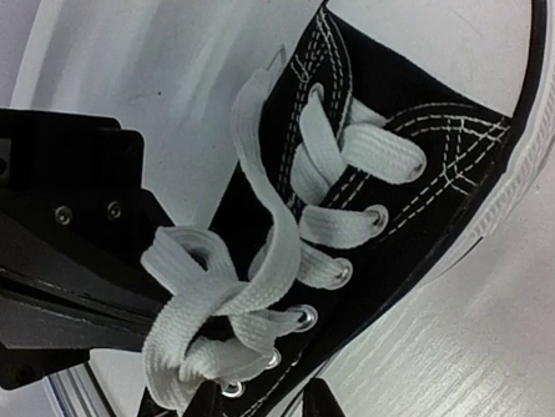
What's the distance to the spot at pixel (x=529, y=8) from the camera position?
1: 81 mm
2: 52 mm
1
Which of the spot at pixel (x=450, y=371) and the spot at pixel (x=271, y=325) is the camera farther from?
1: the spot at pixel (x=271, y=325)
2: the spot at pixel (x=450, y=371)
2
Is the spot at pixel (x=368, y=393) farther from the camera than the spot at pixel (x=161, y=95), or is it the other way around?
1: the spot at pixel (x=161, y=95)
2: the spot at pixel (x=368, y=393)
1
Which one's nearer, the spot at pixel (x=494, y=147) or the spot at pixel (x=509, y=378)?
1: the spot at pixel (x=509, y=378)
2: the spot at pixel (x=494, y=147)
2
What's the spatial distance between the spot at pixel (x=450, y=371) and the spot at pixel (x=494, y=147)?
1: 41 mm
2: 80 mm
2
